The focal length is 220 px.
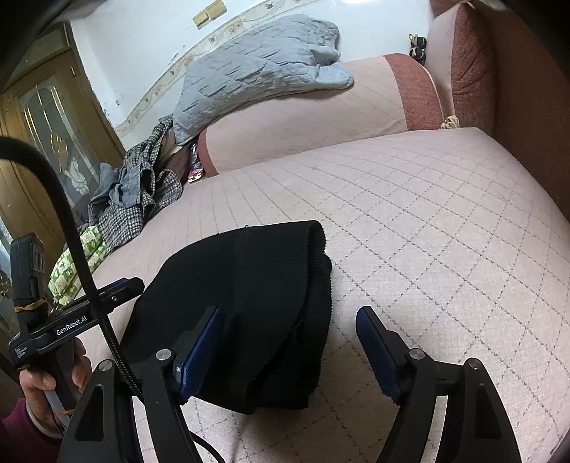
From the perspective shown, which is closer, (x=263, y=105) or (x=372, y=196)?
(x=372, y=196)

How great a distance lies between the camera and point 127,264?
0.441 m

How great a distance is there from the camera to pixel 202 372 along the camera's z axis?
0.074 meters

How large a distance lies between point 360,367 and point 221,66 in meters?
0.811

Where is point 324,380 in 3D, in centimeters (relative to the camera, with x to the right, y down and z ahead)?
(2.6, 8.8, 12.8)

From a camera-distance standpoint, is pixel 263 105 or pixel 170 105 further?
pixel 170 105

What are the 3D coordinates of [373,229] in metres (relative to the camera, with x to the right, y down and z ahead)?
(0.090, -0.020, 0.215)

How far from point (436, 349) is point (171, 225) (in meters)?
0.554

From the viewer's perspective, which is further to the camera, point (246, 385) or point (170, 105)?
point (170, 105)

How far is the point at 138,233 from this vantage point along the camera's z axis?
1.877 ft

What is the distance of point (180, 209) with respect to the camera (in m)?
0.551

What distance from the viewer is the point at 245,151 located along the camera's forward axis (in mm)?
628

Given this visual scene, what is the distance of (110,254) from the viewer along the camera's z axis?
59.7cm

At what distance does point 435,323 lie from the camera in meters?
0.121

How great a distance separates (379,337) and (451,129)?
0.524 meters

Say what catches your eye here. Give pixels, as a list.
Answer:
- pants (263, 303)

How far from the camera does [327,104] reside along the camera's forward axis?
45.6 centimetres

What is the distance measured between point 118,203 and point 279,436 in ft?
2.554
